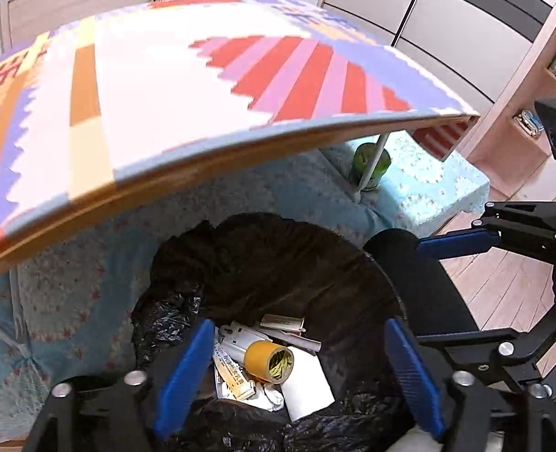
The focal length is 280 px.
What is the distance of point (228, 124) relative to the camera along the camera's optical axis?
14.7cm

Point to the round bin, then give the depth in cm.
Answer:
(385, 286), 23.9 cm

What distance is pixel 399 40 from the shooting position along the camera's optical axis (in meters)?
1.32

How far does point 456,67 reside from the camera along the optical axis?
110.1 cm

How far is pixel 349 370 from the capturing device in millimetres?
250

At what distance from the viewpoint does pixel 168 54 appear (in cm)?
19.8

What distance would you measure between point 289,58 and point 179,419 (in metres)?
0.27

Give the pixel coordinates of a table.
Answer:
(201, 86)

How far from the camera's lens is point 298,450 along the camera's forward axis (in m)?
0.15

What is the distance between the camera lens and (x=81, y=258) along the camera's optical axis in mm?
304

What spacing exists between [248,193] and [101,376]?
32.4 centimetres

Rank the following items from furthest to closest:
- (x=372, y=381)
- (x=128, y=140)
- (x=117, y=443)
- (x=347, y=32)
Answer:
(x=347, y=32)
(x=372, y=381)
(x=128, y=140)
(x=117, y=443)

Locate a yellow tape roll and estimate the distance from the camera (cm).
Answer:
(270,360), 28.3 cm

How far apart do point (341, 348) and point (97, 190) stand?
0.27 meters

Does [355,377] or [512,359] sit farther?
[355,377]

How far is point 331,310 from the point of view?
0.941 ft

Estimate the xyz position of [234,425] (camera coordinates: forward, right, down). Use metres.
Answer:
(0.160, -0.033, 0.139)

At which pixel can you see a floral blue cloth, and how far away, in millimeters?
(77, 284), 286 millimeters

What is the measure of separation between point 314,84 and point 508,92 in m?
1.40

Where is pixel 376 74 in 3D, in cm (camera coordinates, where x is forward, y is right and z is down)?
(25.2, 9.9, -16.1)

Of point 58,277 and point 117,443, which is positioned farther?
point 58,277
